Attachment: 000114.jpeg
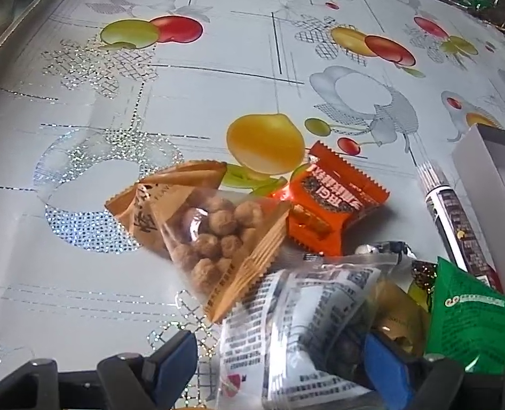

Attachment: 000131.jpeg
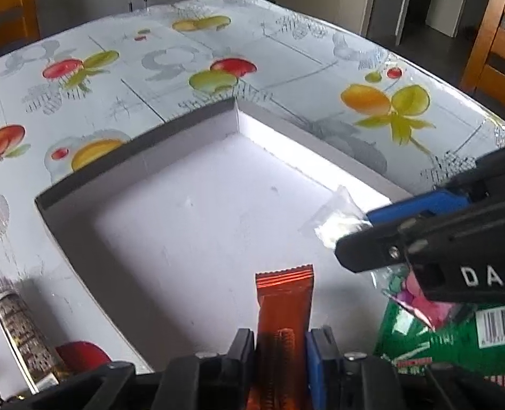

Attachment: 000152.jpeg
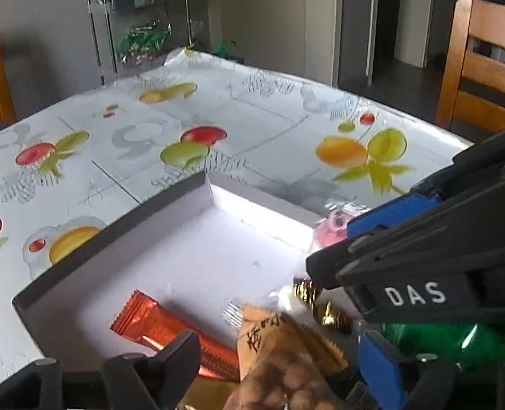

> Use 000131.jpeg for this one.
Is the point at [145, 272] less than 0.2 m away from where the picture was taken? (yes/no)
no
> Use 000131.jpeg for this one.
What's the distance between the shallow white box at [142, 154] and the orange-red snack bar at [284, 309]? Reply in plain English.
The distance separating the shallow white box at [142, 154] and the orange-red snack bar at [284, 309] is roughly 0.199 m.
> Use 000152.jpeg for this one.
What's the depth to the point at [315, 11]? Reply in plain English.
Looking through the camera, the point at [315, 11] is about 2.242 m away.
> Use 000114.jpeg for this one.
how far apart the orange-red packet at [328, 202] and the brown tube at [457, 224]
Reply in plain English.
Straight-line distance, the orange-red packet at [328, 202] to the brown tube at [457, 224]: 0.093 m.
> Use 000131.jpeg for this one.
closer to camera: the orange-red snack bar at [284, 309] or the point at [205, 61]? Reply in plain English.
Of the two, the orange-red snack bar at [284, 309] and the point at [205, 61], the one nearest the camera is the orange-red snack bar at [284, 309].
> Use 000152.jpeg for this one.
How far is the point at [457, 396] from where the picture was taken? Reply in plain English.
In camera coordinates, the point at [457, 396] has a depth of 0.078 m.
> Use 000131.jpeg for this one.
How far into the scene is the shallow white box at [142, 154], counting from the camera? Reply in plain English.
Seen from the camera, the shallow white box at [142, 154] lies at a depth of 0.300 m.
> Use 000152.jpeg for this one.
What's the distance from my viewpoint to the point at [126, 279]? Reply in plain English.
The distance between the lens and the point at [126, 279] is 0.282 m.
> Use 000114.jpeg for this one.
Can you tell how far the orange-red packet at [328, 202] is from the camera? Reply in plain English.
Along the camera's viewing axis, the orange-red packet at [328, 202] is 0.215 m out.
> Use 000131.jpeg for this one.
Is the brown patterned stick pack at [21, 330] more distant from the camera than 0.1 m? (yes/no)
yes
